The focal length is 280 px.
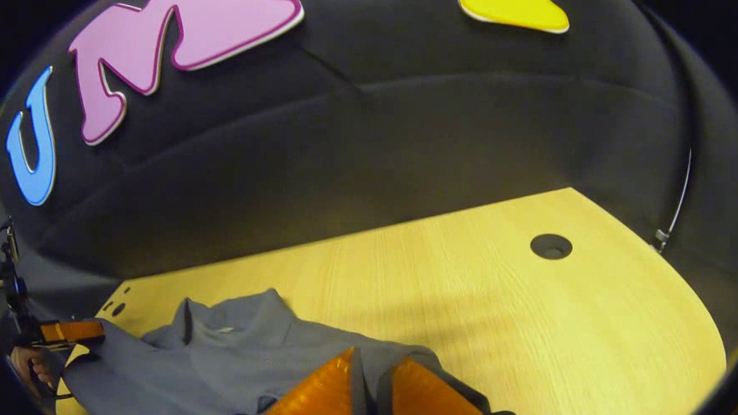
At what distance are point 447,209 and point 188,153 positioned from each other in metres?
0.363

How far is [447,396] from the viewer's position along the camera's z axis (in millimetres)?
75

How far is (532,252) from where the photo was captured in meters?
0.276

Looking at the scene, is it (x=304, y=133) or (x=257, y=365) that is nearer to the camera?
(x=257, y=365)

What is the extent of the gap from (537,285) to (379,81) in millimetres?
291

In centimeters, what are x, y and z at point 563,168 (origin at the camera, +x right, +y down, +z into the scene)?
(30.9, -8.0, 34.8)

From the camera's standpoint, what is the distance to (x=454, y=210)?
1.269 feet

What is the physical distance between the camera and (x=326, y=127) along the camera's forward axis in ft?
0.931

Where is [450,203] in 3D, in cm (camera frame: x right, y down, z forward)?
(11.8, -0.9, 37.7)

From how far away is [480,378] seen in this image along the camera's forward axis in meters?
0.160

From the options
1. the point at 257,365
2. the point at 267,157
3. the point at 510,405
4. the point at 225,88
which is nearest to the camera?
the point at 510,405

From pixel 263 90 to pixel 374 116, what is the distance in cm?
12.3

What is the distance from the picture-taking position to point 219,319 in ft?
0.925

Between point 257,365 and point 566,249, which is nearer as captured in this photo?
point 257,365

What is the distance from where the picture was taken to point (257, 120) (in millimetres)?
264

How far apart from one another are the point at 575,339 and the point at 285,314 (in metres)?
0.305

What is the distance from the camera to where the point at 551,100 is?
0.272m

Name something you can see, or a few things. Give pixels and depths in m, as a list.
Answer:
- garment (200, 371): 0.191 m
- tabletop (543, 330): 0.181 m
